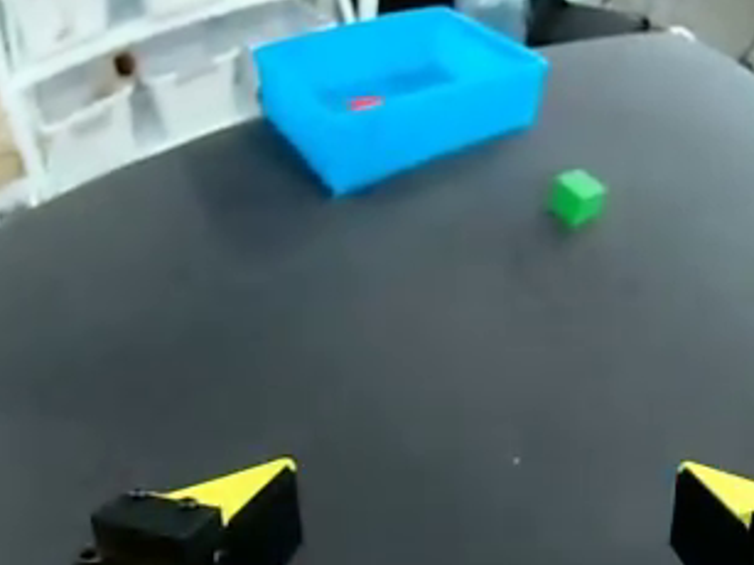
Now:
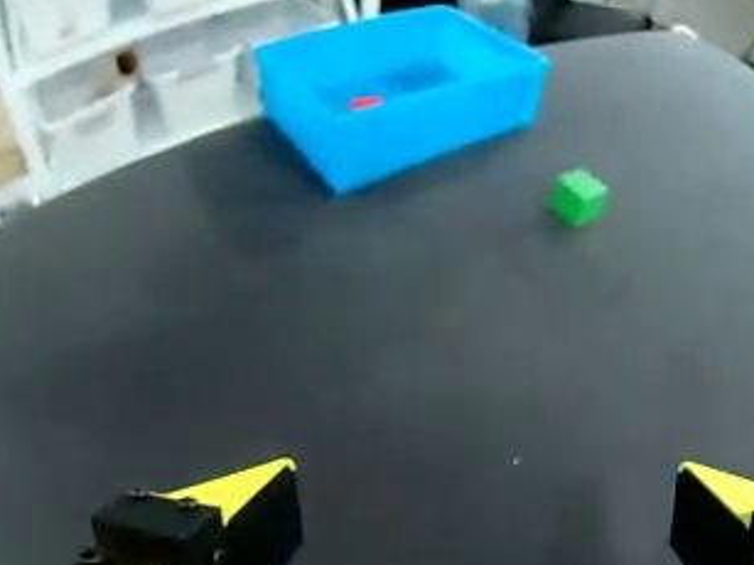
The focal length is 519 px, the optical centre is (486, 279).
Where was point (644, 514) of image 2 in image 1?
[645, 514]
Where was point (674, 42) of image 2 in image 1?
[671, 44]
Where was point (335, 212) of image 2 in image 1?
[333, 213]
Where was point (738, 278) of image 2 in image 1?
[736, 279]
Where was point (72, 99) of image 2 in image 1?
[70, 101]
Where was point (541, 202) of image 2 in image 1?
[540, 203]
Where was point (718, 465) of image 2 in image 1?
[718, 465]
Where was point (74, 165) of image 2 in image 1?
[72, 167]
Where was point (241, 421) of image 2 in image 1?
[240, 422]
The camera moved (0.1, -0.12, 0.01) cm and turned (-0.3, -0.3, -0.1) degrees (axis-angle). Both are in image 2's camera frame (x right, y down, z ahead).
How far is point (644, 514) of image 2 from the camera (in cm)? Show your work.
In image 1: (645, 514)
Lens distortion: too large to triangulate
Estimated depth ~ 25.7 cm
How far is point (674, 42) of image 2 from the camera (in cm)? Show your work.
In image 1: (671, 44)
Lens distortion: too large to triangulate
Estimated depth ~ 76.9 cm
